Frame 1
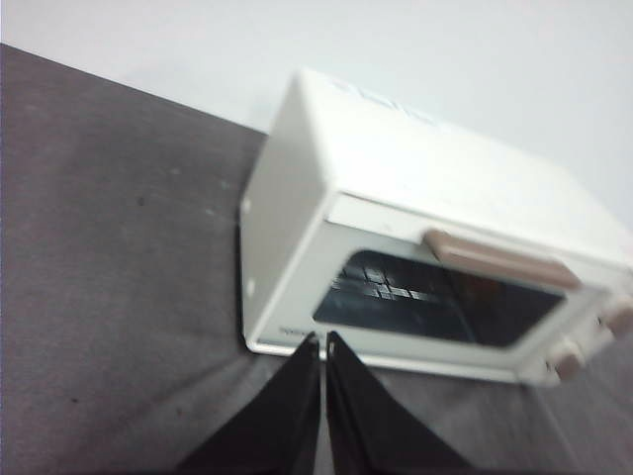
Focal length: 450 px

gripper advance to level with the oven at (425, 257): 19.5 cm.
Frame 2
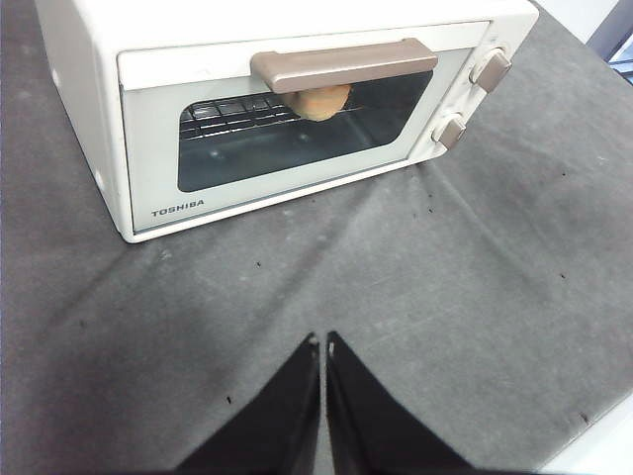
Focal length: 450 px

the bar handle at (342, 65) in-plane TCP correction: 1.2 cm to the right; 7.4 cm up.
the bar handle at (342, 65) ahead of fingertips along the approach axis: 18.4 cm.
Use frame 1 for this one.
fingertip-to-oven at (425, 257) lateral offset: 7.6 cm to the right.
